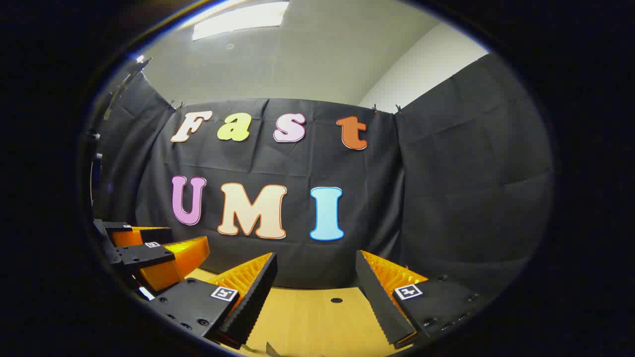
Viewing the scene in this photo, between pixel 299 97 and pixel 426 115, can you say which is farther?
pixel 299 97

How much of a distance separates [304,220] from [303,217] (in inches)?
0.54

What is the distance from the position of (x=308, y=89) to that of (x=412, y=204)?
2279mm

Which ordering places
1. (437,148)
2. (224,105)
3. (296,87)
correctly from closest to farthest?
(437,148), (224,105), (296,87)

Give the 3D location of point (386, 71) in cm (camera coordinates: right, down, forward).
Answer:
(94.1, -175.3, 151.8)

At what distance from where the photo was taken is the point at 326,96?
2.222 metres

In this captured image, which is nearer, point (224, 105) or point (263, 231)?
point (263, 231)

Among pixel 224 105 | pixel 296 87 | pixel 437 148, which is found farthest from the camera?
pixel 296 87

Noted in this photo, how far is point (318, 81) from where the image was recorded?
1.868 m

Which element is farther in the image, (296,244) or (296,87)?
(296,87)

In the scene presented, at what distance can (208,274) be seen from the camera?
57.6cm

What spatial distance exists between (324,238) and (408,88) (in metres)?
1.636

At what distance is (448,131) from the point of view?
60.9 centimetres

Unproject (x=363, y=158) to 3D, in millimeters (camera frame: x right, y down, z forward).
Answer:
(264, -158, 891)

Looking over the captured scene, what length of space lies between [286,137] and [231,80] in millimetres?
1997

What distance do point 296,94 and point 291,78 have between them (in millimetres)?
386

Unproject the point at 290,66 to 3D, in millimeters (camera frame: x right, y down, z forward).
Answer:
(-374, -1783, 1563)

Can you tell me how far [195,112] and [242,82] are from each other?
56.99 inches

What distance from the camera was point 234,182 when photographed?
72.9cm

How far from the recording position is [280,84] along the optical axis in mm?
1902

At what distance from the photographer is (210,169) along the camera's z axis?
2.377 ft

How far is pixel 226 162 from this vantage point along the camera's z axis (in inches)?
29.82

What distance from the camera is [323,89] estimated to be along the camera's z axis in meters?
2.049
